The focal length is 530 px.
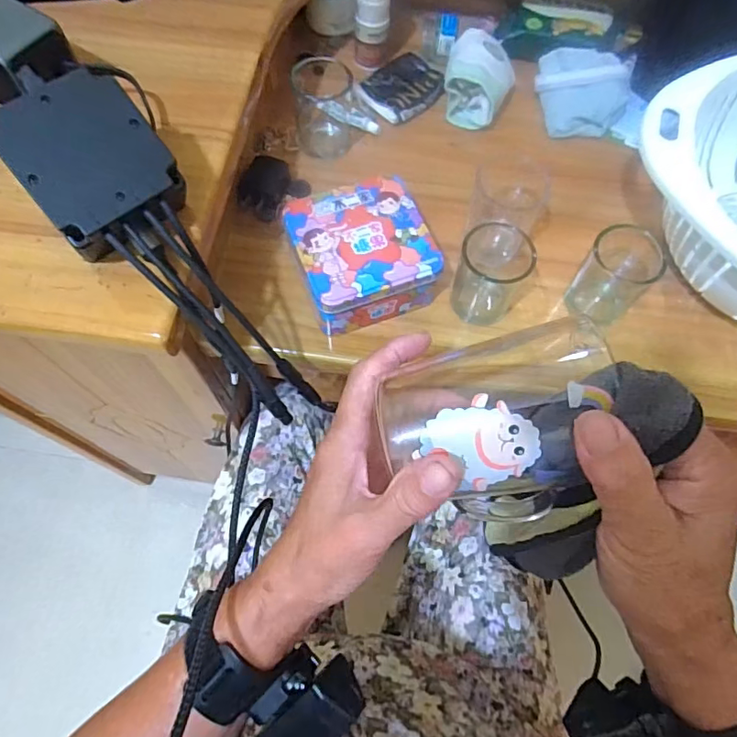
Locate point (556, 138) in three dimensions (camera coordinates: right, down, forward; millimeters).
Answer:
(182, -222, 512)

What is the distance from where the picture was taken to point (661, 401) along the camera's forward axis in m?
0.219

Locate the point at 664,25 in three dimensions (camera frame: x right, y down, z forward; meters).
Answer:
(0.275, -0.319, 0.493)

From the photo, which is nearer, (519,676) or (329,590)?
(329,590)

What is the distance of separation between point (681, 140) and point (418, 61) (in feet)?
0.912

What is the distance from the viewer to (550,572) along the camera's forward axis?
28.0cm

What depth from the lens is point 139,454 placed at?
104.1 cm

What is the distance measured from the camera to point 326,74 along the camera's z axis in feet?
1.697

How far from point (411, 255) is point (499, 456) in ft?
0.651

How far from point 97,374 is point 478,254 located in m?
0.364

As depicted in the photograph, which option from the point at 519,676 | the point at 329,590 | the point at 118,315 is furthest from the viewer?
the point at 519,676

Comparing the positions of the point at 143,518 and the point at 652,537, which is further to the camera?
the point at 143,518

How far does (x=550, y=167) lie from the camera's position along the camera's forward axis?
497 millimetres

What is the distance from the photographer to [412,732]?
1.076 feet

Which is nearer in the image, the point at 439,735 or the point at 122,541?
the point at 439,735

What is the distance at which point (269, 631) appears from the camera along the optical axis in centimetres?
26.8

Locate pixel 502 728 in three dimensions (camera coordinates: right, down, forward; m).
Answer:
(0.103, 0.277, 0.407)

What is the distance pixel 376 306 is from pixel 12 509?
40.07 inches

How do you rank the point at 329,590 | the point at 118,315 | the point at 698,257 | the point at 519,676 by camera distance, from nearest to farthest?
the point at 329,590 → the point at 118,315 → the point at 698,257 → the point at 519,676

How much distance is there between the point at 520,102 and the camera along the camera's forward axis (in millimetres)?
527

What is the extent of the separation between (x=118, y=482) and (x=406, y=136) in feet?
3.030

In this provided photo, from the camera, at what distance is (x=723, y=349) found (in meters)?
0.423

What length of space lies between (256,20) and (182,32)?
0.059m
